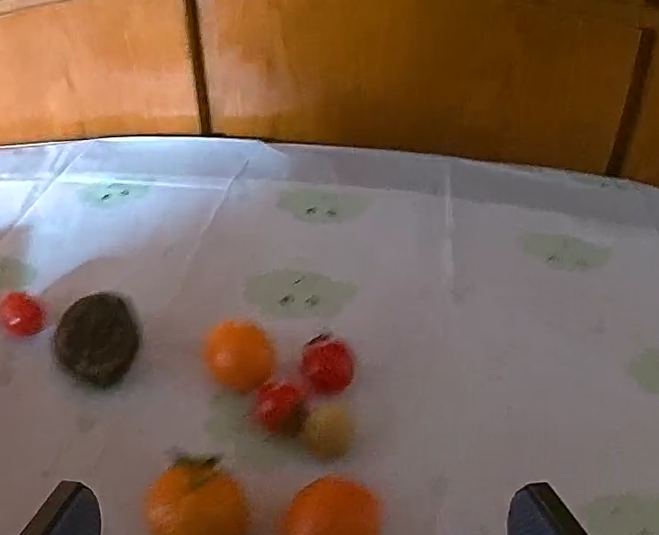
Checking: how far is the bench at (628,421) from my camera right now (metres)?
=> The bench at (628,421) sits about 0.266 metres away.
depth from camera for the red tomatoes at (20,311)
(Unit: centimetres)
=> Estimated at 28.9 centimetres.
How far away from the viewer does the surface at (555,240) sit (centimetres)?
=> Its depth is about 39.0 centimetres.
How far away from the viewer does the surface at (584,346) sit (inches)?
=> 12.2 inches.
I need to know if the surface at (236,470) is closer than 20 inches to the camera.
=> yep
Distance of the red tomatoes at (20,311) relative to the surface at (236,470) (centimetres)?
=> 16.4 centimetres
